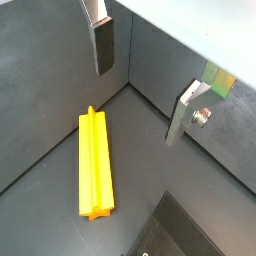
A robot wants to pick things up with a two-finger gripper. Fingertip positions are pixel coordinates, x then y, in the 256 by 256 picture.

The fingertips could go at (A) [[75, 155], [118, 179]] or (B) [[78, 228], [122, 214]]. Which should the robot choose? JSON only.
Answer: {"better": "A", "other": "slips"}

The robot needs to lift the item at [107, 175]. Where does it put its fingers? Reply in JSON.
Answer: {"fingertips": [[75, 163], [115, 155]]}

